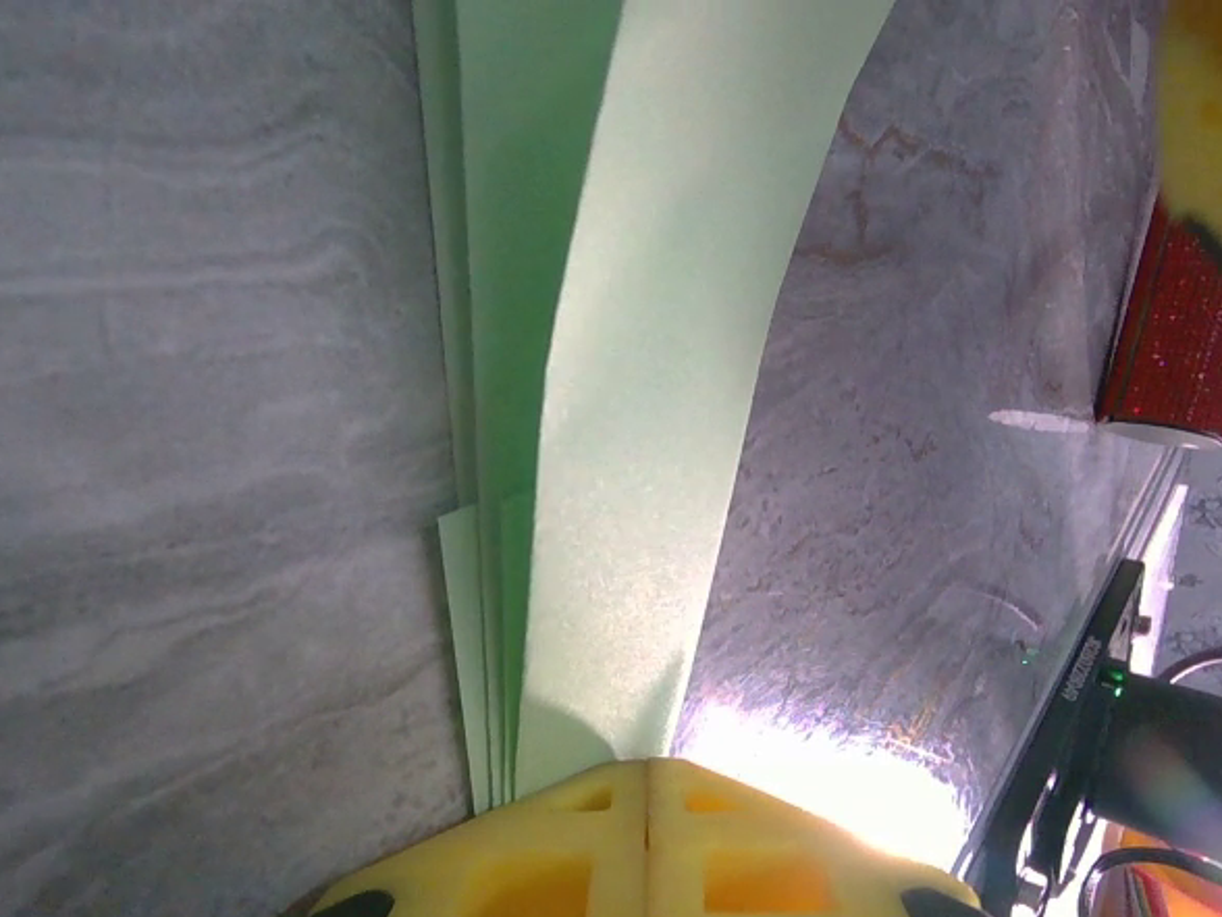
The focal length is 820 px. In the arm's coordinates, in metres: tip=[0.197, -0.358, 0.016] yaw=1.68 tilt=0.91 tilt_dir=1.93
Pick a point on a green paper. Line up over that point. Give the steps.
Green paper: pixel (728, 92)
Spot straight below the gripper: (609, 791)
Gap right in the picture ≈ 0.013 m
Gap up in the picture ≈ 0.077 m
Picture right, in the arm's axes = (cos(yaw), sin(yaw)) = (cos(1.68), sin(1.68)) = (-0.109, 0.994)
Picture up, in the arm's axes = (-sin(yaw), cos(yaw)) = (-0.994, -0.109)
Move = gap right * picture right + gap up * picture up = 0.013 * (-0.109, 0.994) + 0.077 * (-0.994, -0.109) = (-0.078, 0.005) m
New position = tip + move = (0.197, -0.358) + (-0.078, 0.005) = (0.119, -0.353) m
Distance to move = sqrt((-0.078)^2 + 0.005^2) = 0.078 m
Already lined up (within 0.02 m)? 0.078 >= 0.02, so no
